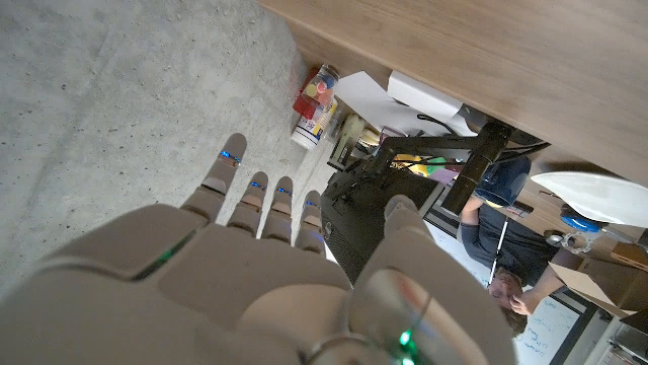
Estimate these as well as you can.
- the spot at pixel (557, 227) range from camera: 780 millimeters
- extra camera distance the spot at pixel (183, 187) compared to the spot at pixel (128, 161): 145 millimeters
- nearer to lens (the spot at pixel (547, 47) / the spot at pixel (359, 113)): the spot at pixel (547, 47)
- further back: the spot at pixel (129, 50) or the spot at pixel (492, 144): the spot at pixel (492, 144)
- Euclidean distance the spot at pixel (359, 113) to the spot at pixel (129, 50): 685 millimeters
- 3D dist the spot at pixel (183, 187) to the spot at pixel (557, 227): 1189 millimeters
